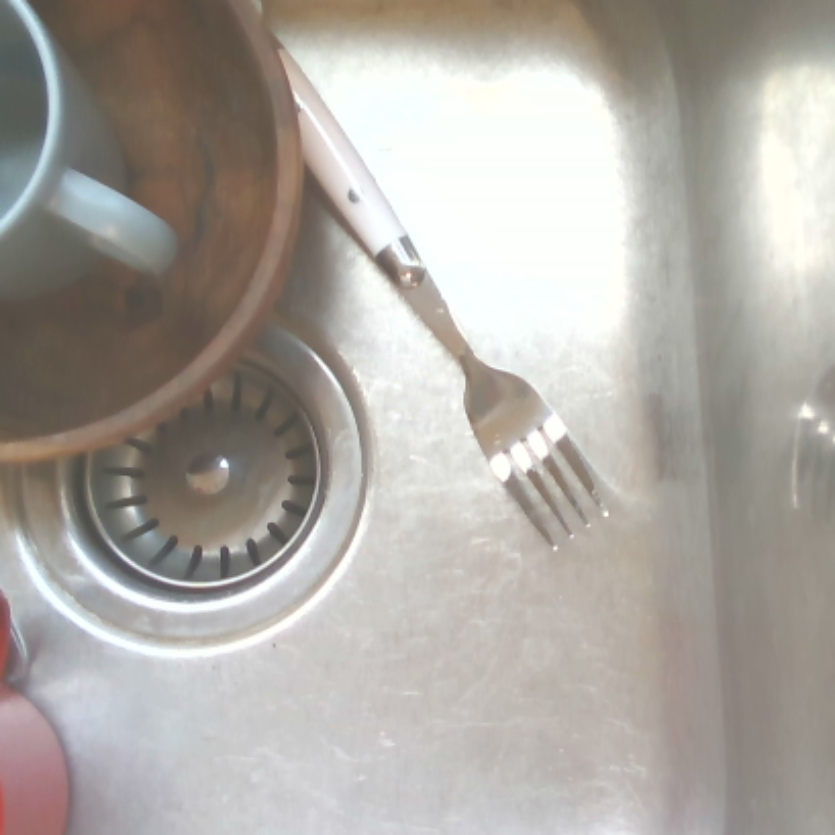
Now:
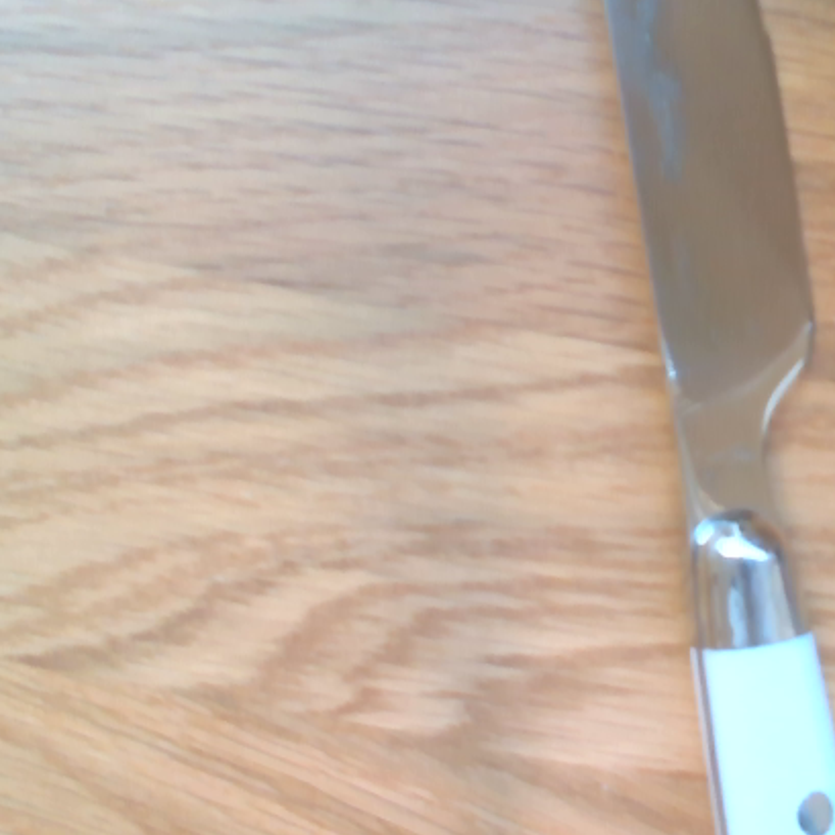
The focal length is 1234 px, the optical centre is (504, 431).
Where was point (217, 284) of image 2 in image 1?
out of view
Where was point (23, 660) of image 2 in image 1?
out of view
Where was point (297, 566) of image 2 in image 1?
out of view
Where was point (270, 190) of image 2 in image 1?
out of view
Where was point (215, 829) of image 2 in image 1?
out of view
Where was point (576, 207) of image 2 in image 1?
out of view
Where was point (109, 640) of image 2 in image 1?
out of view
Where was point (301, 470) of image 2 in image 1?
out of view
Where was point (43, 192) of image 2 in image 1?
out of view
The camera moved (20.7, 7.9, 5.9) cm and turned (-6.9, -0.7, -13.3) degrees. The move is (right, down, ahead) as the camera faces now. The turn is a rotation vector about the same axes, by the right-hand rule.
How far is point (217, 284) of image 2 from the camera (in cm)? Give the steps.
In image 1: out of view, so can't triangulate
Estimated depth ≈ 14.0 cm
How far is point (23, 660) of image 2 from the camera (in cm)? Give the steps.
In image 1: out of view, so can't triangulate
Estimated depth ≈ 14.2 cm
